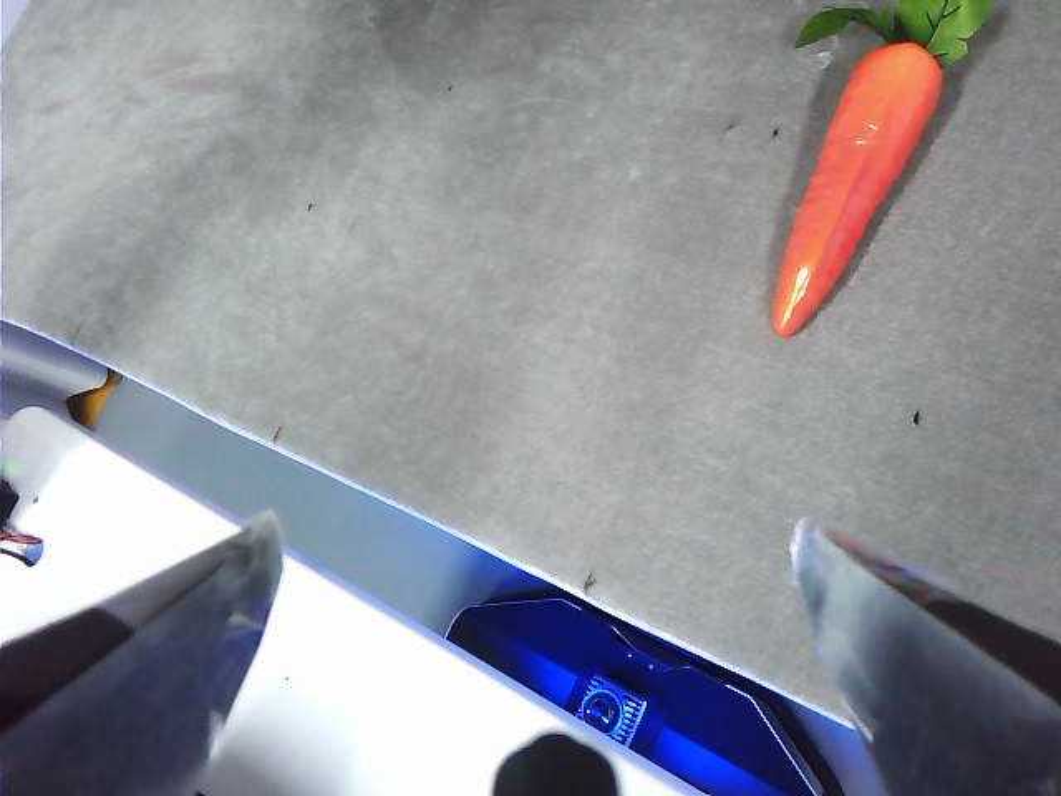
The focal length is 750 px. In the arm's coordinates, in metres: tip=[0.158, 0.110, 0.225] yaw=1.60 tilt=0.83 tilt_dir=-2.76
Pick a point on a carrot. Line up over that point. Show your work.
Carrot: pixel (889, 98)
Going straight down, the gripper lands at: (716, 639)
Error right in the image: about 0.098 m
Error up in the image: about 0.220 m
Image right, in the arm's axes = (cos(yaw), sin(yaw)) = (cos(1.60), sin(1.60)) = (-0.029, 1.000)
Image up, in the arm's axes = (-sin(yaw), cos(yaw)) = (-1.000, -0.029)
Move = error right * image right + error up * image up = 0.098 * (-0.029, 1.000) + 0.220 * (-1.000, -0.029) = (-0.223, 0.092) m
Target = tip + move = (0.158, 0.110) + (-0.223, 0.092) = (-0.065, 0.202) m
Distance to move = sqrt((-0.223)^2 + 0.092^2) = 0.241 m
Lined up before the move (within 0.02 m)? 0.241 >= 0.02, so no
